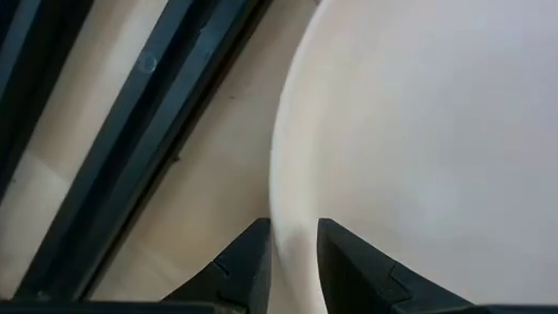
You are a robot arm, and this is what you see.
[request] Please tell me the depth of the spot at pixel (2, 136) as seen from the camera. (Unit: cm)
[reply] From the lens, the spot at pixel (2, 136) is about 12.2 cm away.
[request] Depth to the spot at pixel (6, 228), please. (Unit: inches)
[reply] Seen from the camera, the spot at pixel (6, 228) lies at a depth of 5.6 in.
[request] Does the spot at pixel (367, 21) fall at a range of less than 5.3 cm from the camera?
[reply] Nope
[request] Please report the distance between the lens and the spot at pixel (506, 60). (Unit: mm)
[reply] The spot at pixel (506, 60) sits 107 mm from the camera.
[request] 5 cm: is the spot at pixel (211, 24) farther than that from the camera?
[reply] Yep
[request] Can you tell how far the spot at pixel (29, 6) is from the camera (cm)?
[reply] Seen from the camera, the spot at pixel (29, 6) lies at a depth of 10.7 cm.
